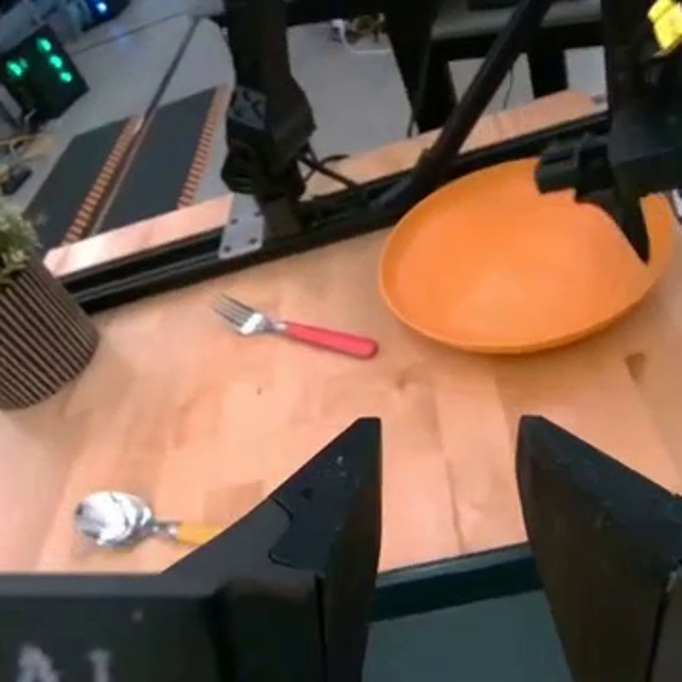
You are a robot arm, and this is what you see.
the spoon @ column 112, row 514 L-R distance from jaws (centimeters) = left: 22.2
camera depth of the spoon @ column 112, row 514 (centimeters) = 45.9
the spoon @ column 112, row 514 vertical misalignment, end effector frame (centimeters) = down: 22.0
